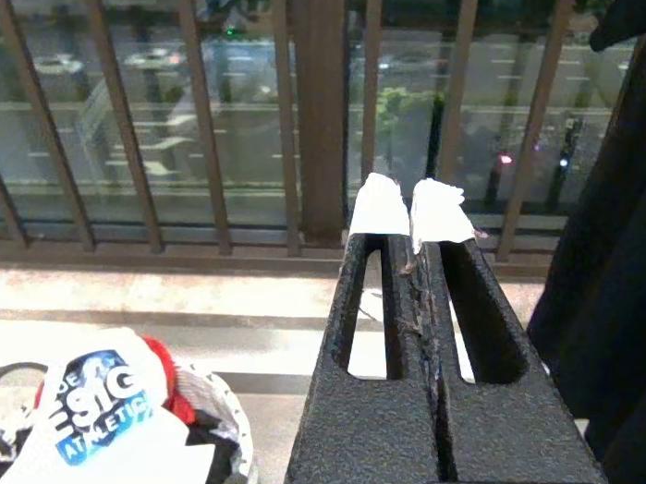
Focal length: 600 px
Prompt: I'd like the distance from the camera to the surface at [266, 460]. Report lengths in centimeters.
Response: 120.4

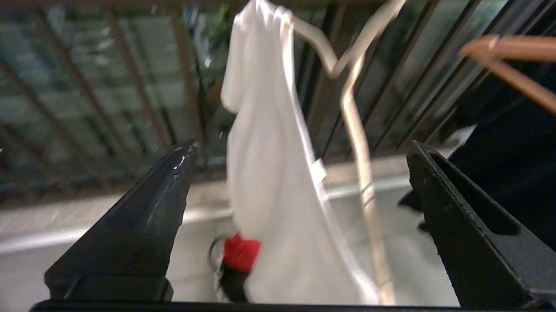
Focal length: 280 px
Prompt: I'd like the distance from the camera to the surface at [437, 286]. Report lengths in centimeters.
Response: 136.4

